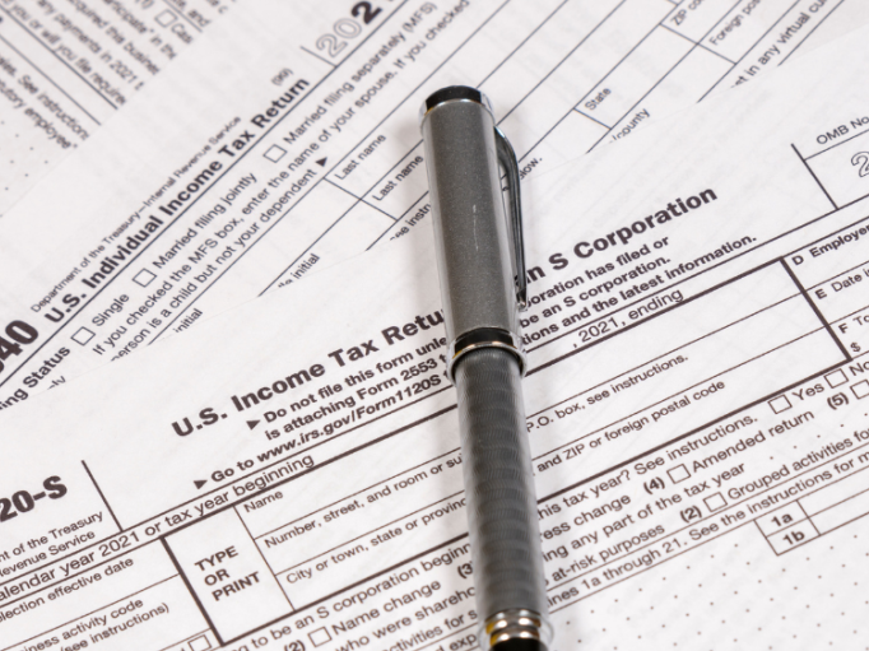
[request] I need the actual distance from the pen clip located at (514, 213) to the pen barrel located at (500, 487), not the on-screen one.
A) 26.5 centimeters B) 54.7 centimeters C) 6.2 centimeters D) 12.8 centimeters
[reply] C
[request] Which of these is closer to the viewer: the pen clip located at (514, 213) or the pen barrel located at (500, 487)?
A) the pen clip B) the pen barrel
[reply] B
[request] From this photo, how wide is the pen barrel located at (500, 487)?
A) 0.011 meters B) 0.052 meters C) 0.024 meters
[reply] A
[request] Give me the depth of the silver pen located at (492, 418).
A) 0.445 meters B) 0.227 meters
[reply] B
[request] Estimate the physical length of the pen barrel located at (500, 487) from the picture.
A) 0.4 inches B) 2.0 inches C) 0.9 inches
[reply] B
